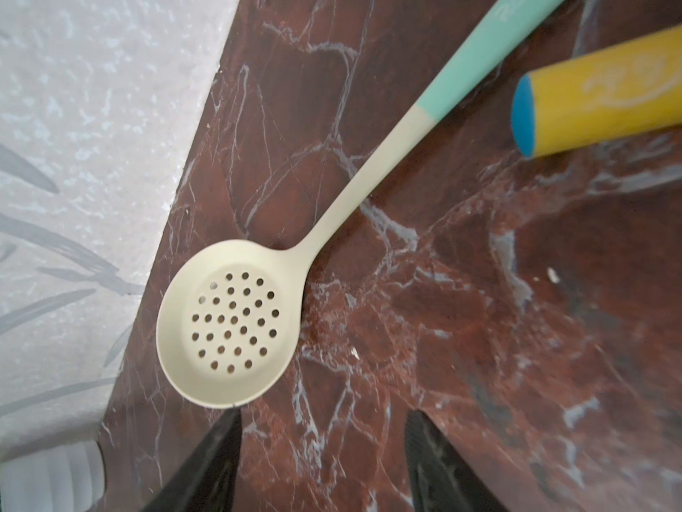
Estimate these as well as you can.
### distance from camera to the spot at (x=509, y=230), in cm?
12.8

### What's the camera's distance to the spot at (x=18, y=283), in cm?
27.5

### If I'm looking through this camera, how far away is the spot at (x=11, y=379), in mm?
335

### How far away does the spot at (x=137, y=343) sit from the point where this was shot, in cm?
35.6

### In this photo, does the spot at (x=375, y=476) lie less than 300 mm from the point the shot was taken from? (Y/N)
Y

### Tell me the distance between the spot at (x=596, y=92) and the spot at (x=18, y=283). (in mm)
457

